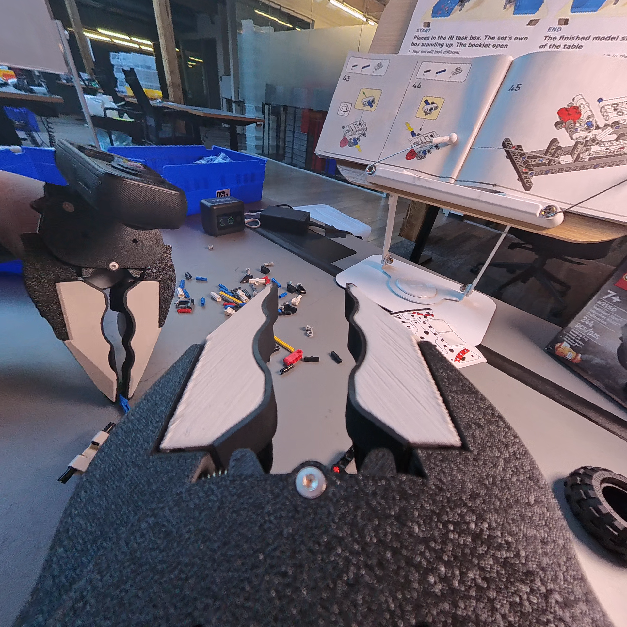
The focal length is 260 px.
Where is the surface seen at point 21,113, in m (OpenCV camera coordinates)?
(-2.820, -1.926, 2.537)

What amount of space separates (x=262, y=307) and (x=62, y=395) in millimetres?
231

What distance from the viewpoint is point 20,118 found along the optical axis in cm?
260.0

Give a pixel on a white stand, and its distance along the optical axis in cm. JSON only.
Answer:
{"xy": [417, 295], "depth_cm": 40.2}

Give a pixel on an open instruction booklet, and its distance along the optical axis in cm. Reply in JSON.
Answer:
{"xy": [475, 112], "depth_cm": 28.1}

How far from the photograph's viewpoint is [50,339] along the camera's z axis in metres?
0.268

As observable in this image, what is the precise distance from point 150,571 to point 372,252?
0.546m

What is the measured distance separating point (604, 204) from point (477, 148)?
4.93 inches

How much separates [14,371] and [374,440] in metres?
0.328

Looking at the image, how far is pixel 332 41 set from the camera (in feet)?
12.281

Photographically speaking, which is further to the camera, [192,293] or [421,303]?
[421,303]

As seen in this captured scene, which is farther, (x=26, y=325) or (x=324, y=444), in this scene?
(x=26, y=325)

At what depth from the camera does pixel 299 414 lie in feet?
0.766

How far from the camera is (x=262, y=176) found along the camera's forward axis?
0.693 metres

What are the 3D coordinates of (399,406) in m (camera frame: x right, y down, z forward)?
(0.024, 0.025, 0.072)

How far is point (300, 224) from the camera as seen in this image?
566mm

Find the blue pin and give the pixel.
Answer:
[123, 404]

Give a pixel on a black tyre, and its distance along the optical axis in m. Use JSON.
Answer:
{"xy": [600, 505], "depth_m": 0.177}

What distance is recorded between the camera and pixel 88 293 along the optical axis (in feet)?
0.624

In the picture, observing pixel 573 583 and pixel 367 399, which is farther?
pixel 367 399

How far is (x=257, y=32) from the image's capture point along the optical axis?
4.533 m

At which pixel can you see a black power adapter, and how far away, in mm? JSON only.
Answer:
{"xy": [285, 217], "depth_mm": 564}
